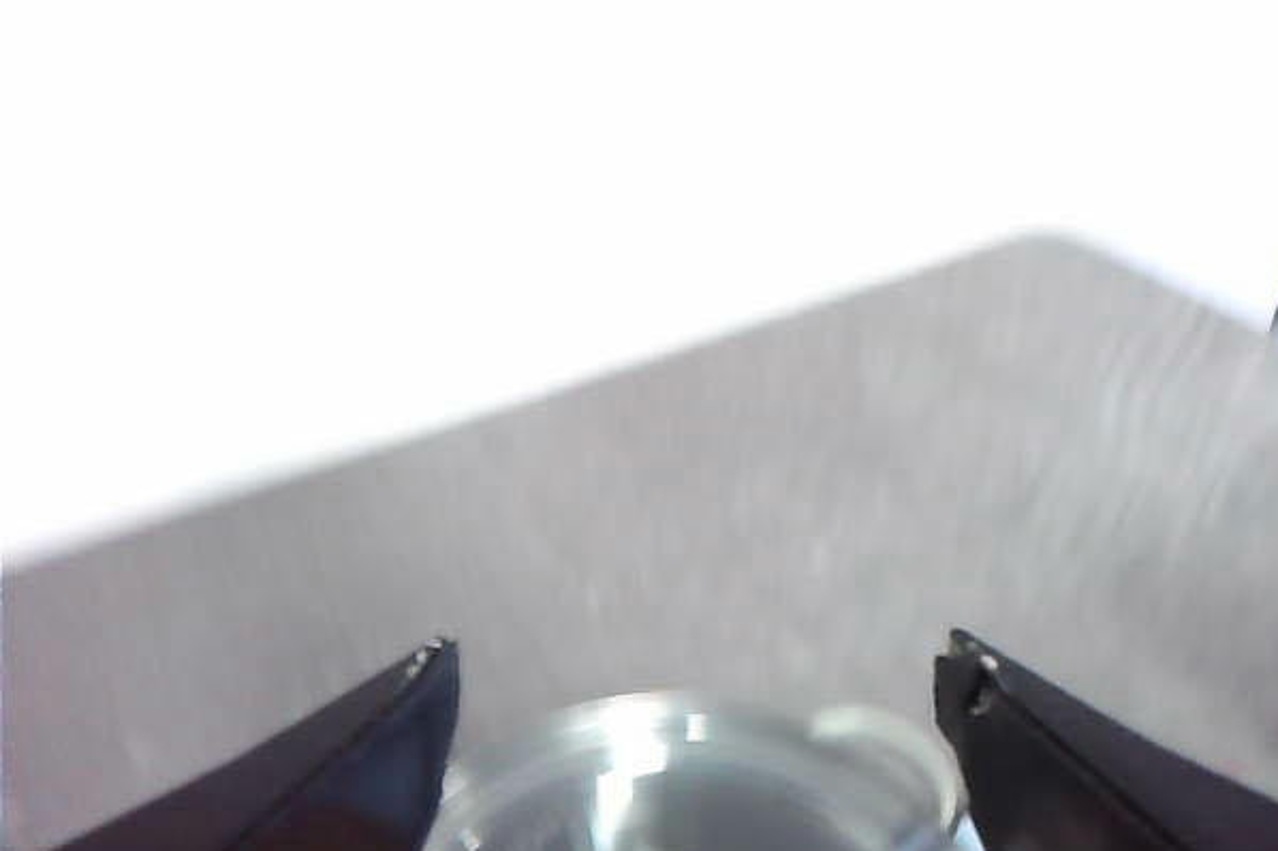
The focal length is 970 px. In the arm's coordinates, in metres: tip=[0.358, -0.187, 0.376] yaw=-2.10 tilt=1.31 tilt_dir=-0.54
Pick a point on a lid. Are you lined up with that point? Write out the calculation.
Lid: at (642, 832)
Spot straight below the gripper: below the image
Error right in the image ≈ -0.018 m
Error up in the image ≈ 0.136 m
Image right, in the arm's axes = (cos(yaw), sin(yaw)) = (cos(-2.10), sin(-2.10)) = (-0.505, -0.863)
Image up, in the arm's axes = (-sin(yaw), cos(yaw)) = (0.863, -0.505)
Move = error right × image right + error up × image up = -0.018 × (-0.505, -0.863) + 0.136 × (0.863, -0.505) = (0.126, -0.053) m
Goal = tip + move = (0.358, -0.187) + (0.126, -0.053) = (0.484, -0.240) m
Length of the move = √(0.126² + (-0.053)²) = 0.137 m
Lined up (within 0.02 m)? 0.137 ≥ 0.02, so no
